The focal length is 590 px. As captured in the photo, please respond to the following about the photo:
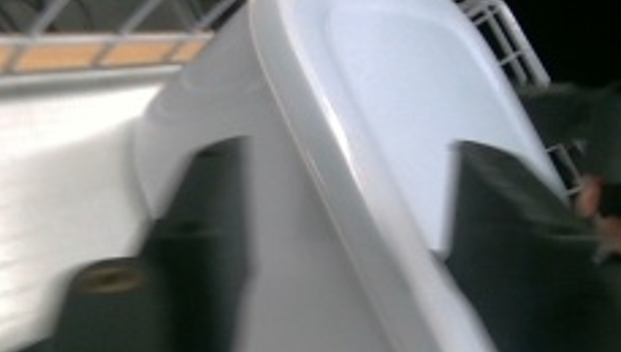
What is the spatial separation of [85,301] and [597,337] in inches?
2.60

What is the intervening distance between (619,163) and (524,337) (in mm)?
131

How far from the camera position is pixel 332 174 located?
0.661 feet

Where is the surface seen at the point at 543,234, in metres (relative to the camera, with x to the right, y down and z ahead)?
(0.034, 0.009, 0.085)

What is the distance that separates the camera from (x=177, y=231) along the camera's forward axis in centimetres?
8.6

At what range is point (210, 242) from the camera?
3.35 inches

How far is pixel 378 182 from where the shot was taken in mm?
200

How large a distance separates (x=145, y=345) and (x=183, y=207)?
0.032 m

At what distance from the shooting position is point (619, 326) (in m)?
0.071

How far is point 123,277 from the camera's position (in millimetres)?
77

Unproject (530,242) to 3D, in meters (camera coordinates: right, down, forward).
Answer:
(0.033, 0.010, 0.088)

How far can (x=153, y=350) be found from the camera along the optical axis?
0.208ft

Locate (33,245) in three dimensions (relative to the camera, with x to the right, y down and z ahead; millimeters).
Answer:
(-146, 37, 310)

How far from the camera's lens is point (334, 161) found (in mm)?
201

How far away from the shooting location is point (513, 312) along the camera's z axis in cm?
9.2
